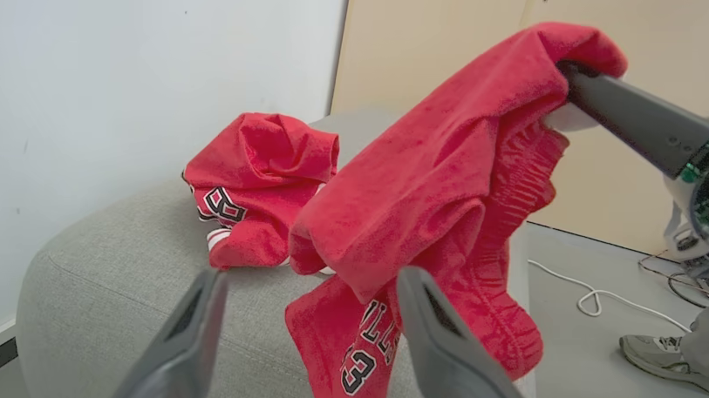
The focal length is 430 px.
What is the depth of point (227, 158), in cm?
42.2
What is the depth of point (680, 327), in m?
1.118
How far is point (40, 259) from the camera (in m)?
0.463
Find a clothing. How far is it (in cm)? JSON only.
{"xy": [264, 165], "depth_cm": 42.8}
